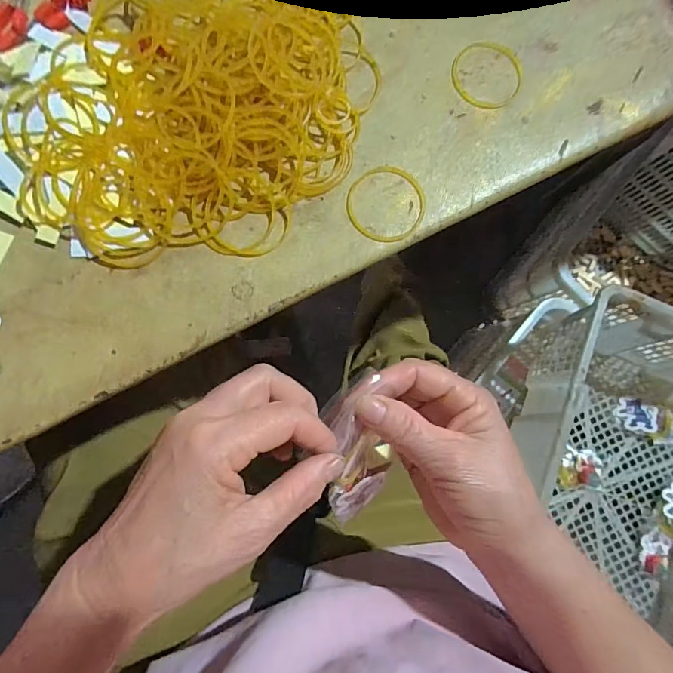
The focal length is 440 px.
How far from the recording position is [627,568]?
0.683 m

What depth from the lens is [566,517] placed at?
694 millimetres

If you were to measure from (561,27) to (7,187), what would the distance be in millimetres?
367

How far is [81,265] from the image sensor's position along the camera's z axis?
0.250 meters

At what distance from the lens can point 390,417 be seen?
0.237m

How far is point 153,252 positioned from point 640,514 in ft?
2.626

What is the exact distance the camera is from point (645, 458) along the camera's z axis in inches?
27.85

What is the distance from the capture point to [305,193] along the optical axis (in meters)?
0.270

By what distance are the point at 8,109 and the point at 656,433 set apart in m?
0.874

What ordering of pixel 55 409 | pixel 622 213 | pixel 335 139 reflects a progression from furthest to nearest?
1. pixel 622 213
2. pixel 335 139
3. pixel 55 409

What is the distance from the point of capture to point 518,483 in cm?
23.2

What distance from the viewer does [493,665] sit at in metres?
0.255

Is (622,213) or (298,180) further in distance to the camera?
(622,213)

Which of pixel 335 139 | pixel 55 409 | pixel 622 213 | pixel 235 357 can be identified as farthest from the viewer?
pixel 622 213

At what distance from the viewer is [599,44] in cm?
30.4

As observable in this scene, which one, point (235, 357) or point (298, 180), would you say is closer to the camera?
point (298, 180)

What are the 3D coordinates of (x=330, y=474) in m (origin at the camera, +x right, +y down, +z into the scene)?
(-0.003, 0.074, 0.235)

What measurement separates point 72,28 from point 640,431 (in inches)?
33.34

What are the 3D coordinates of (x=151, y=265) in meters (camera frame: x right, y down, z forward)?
(-0.107, -0.041, 0.255)

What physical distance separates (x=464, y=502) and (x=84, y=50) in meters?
0.333

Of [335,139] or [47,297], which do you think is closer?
[47,297]

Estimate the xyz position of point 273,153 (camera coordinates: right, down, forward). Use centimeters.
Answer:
(-3.7, -10.8, 26.1)

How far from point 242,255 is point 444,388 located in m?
0.140
